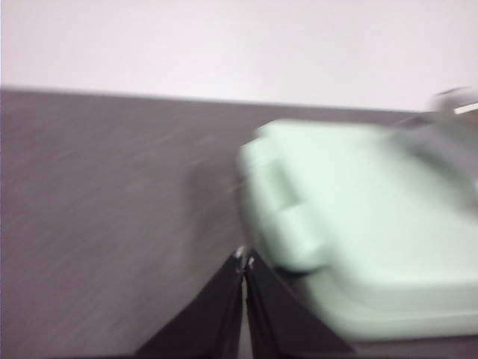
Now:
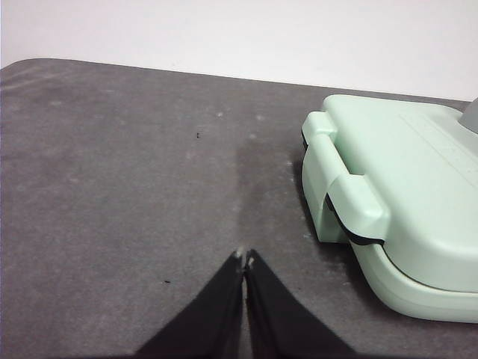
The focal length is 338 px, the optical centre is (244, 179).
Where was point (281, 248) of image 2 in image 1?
hidden
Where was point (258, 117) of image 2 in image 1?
[200, 140]
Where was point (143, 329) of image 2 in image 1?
out of view
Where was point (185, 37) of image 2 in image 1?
[124, 59]
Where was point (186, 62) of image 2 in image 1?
[126, 83]
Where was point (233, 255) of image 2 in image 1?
on the gripper
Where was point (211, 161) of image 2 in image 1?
[157, 192]
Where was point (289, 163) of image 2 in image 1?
[234, 188]
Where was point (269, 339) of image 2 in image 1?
on the gripper
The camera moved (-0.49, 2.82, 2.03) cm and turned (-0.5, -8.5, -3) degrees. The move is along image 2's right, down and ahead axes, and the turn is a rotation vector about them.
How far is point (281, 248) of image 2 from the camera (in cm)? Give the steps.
In image 1: hidden, so can't triangulate
Depth: about 29.5 cm
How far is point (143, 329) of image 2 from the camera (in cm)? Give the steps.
In image 1: out of view, so can't triangulate
Depth: about 22.0 cm
